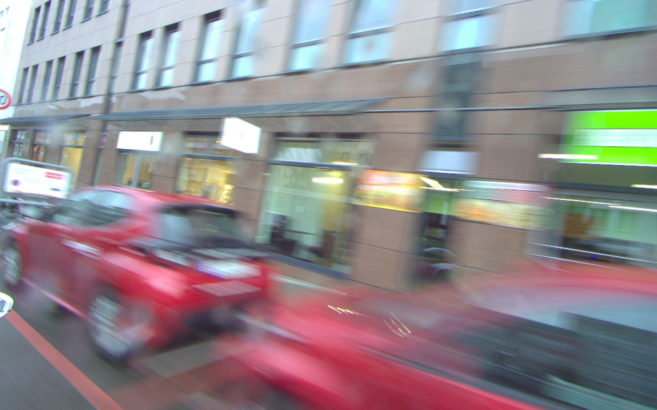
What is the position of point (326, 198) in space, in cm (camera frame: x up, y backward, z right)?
(47, -1063, -10)

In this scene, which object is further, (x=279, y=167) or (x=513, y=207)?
(x=279, y=167)

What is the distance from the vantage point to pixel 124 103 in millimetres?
11725

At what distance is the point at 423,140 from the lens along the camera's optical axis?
5711 millimetres

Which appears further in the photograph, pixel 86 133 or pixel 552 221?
pixel 86 133

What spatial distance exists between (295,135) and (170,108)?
16.4ft

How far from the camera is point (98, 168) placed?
12.8m

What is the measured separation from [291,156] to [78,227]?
19.2 feet

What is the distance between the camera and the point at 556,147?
485 centimetres

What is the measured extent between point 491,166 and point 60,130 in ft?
56.8

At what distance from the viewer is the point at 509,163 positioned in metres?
4.97

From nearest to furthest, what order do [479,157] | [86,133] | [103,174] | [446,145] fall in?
[479,157], [446,145], [103,174], [86,133]

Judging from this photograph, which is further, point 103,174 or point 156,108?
point 103,174

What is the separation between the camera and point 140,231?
3058mm

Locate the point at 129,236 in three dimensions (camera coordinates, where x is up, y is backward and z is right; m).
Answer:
(-0.20, -3.08, -1.83)

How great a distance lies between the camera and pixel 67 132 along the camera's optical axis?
1459 centimetres

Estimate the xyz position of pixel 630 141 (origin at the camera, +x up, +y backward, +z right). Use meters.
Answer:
(0.77, -3.76, 3.35)

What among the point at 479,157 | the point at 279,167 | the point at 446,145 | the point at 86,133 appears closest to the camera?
the point at 479,157

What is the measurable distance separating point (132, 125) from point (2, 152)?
17.3 m

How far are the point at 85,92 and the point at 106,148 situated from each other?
3807 millimetres

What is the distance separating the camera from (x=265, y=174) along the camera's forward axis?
773cm

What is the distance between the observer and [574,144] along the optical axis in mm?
4678

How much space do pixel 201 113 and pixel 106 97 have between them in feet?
24.7
